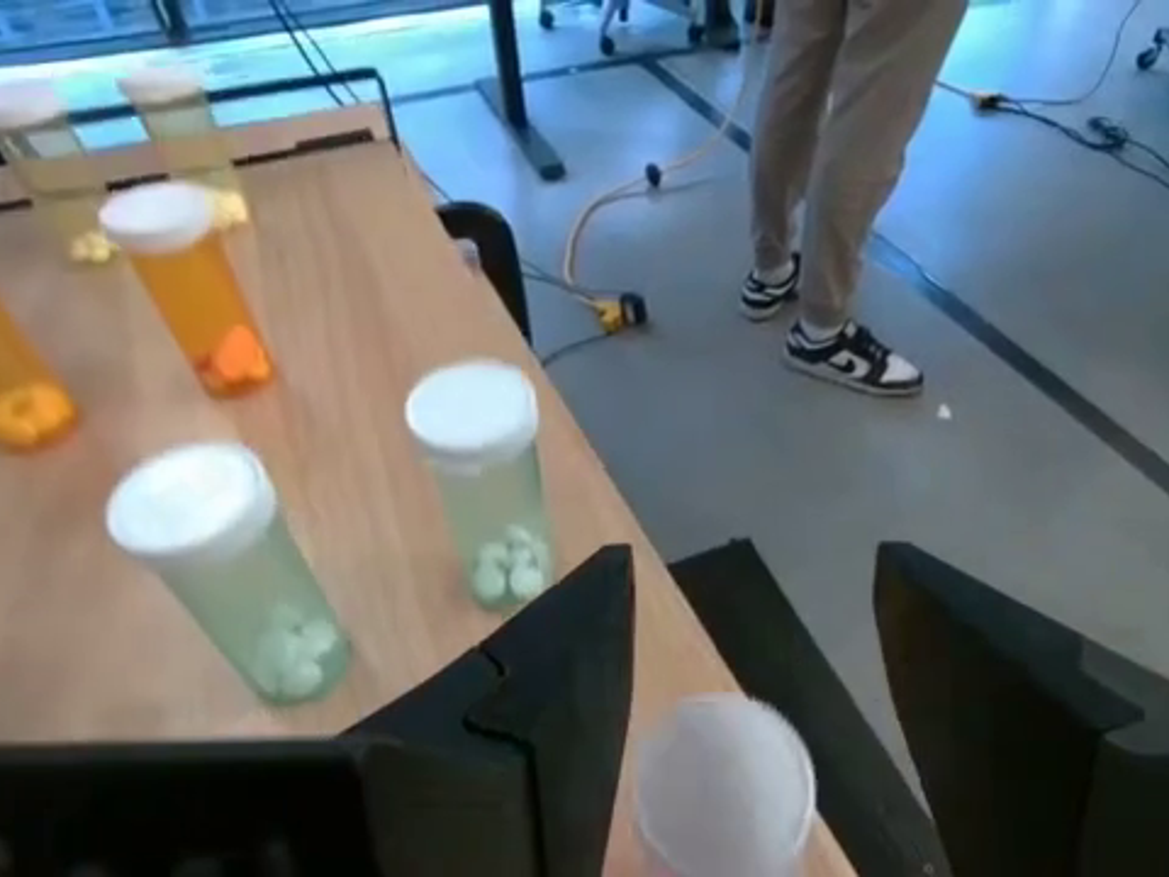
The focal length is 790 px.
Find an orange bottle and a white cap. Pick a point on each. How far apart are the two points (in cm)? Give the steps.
Orange bottle: pixel (154, 218), depth: about 21.0 cm
White cap: pixel (193, 503), depth: about 14.1 cm
Difference in the image plane: about 9.0 cm
Depth difference = 21.0 - 14.1 = 6.9 cm
Straight-line distance = sqrt(difference in the image plane^2 + depth difference^2) = sqrt(9.0^2 + 6.9^2) = 11.3 cm
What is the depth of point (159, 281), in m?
0.219
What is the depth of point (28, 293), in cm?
28.3
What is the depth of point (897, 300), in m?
1.988
